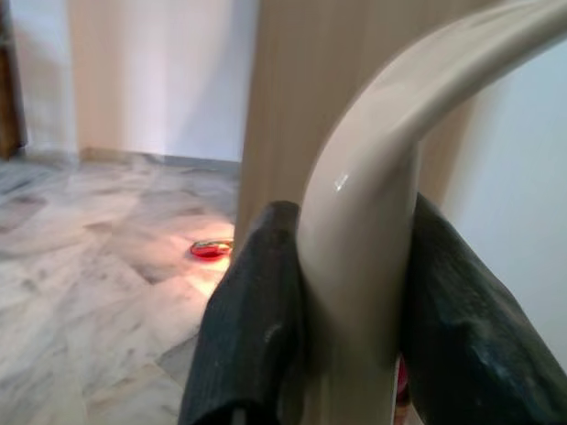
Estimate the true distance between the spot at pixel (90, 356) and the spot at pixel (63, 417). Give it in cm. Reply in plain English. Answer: The distance separating the spot at pixel (90, 356) and the spot at pixel (63, 417) is roughly 20.3 centimeters.
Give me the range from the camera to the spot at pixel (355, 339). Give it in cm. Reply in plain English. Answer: The camera is separated from the spot at pixel (355, 339) by 6.8 centimeters.
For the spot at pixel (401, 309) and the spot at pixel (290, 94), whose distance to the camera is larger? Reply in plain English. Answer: In this photo, of the spot at pixel (401, 309) and the spot at pixel (290, 94), the more distant one is the spot at pixel (290, 94).
